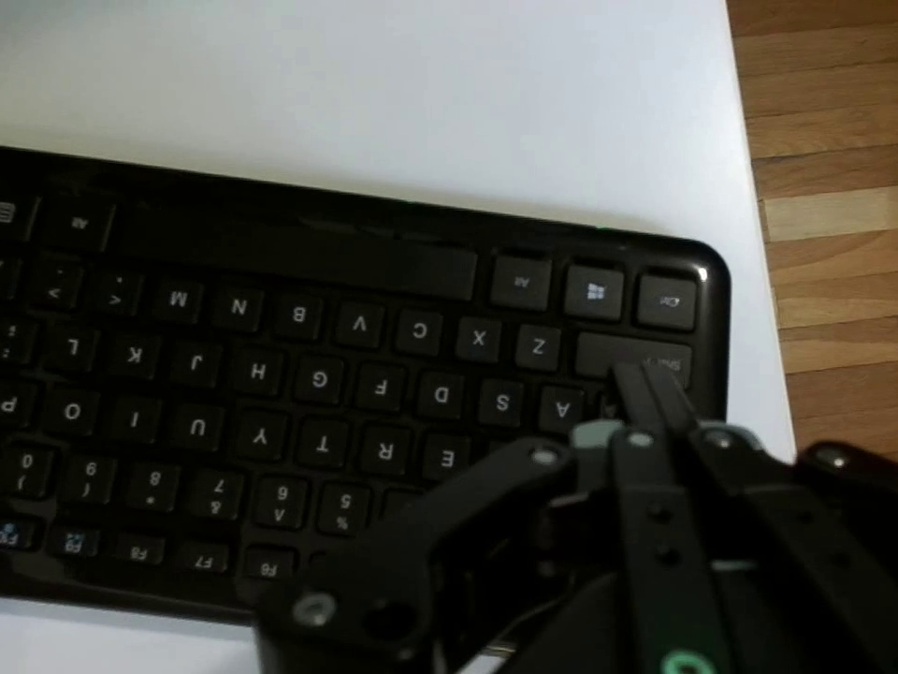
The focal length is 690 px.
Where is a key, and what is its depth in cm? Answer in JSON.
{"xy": [282, 492], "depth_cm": 20.6}
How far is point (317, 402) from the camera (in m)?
0.211
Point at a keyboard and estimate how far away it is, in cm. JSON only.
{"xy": [224, 354], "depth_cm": 21.4}
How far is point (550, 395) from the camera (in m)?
0.214
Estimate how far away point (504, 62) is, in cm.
24.6
